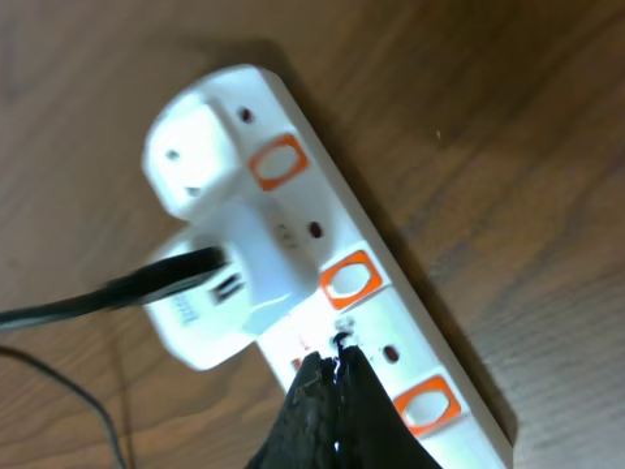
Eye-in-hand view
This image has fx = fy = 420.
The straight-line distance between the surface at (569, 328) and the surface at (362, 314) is 7 cm.
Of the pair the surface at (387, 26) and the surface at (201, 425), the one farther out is the surface at (201, 425).
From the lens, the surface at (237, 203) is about 15 cm away.
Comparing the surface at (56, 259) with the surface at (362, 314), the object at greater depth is the surface at (56, 259).
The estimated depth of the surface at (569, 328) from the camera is 15 cm.
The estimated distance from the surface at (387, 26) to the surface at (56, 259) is 25 cm.
